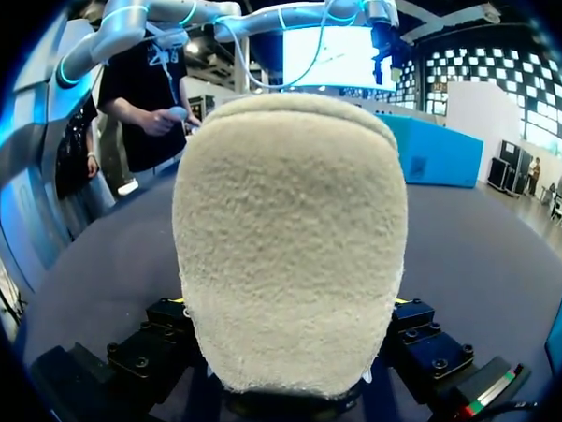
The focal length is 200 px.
The distance from the camera to point (321, 312) is four centimetres.
Comparing point (192, 76) and point (227, 106), the more distant object is point (192, 76).
In the real scene, point (140, 259) and point (202, 82) are separated by five hundred seventy-one centimetres, point to point.
